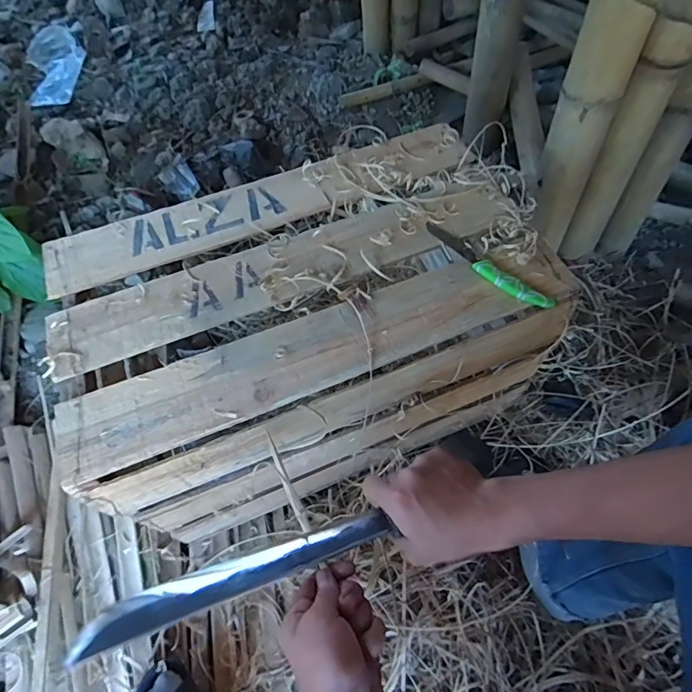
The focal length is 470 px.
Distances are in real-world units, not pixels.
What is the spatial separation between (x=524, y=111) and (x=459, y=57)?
1.348ft

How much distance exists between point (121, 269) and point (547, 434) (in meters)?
0.667

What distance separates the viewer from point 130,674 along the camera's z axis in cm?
67.6

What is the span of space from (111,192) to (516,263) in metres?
1.087

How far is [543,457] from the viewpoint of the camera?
0.762m

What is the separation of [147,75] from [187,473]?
4.490 ft

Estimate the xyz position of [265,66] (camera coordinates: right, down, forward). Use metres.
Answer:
(-0.242, -0.839, 1.411)

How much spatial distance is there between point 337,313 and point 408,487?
8.72 inches

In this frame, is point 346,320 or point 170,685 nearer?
point 346,320

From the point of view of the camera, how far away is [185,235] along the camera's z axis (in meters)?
0.611

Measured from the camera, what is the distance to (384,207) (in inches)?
23.82

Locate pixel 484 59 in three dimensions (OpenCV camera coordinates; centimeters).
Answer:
(31.1, -64.6, 105.9)

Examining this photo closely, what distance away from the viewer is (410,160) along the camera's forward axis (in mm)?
655

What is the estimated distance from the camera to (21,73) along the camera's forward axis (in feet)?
4.612

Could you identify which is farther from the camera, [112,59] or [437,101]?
[112,59]

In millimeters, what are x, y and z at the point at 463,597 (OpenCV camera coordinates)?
(166, 354, 664)

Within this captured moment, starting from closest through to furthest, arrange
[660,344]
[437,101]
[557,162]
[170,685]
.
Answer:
[170,685] < [557,162] < [660,344] < [437,101]

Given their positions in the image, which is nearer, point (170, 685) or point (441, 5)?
point (170, 685)

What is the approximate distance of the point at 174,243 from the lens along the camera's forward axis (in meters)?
0.607

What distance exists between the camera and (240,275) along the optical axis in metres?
0.569

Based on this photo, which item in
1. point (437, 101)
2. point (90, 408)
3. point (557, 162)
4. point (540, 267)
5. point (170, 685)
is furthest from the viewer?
point (437, 101)

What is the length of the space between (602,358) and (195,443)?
66.3cm

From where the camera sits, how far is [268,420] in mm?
493
